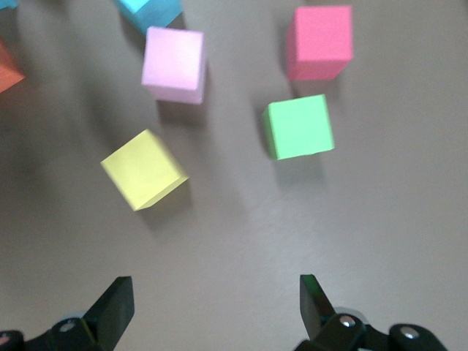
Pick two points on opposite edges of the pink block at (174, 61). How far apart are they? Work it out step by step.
True size ≈ 7.9 cm
Endpoints: (171, 100), (178, 29)
Size in pixels = sqrt((178 - 171)^2 + (100 - 29)^2) = 71 px
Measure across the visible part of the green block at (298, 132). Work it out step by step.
True size ≈ 6.1 cm
Endpoints: (293, 99), (302, 155)
Size in pixels = sqrt((302 - 293)^2 + (155 - 99)^2) = 57 px
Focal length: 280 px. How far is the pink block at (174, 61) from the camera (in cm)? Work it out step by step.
Distance from the camera = focal length * true size / size in pixels = 280 * 7.9 / 71 = 31.2 cm
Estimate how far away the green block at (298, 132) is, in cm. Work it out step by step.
Distance from the camera = focal length * true size / size in pixels = 280 * 6.1 / 57 = 30.0 cm
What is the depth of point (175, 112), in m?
0.360
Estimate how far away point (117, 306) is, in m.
0.129
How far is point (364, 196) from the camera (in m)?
0.363
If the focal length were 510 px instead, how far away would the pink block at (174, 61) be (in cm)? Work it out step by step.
Distance from the camera = focal length * true size / size in pixels = 510 * 7.9 / 71 = 56.7 cm
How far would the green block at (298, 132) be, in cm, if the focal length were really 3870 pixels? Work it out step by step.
Distance from the camera = focal length * true size / size in pixels = 3870 * 6.1 / 57 = 414.2 cm
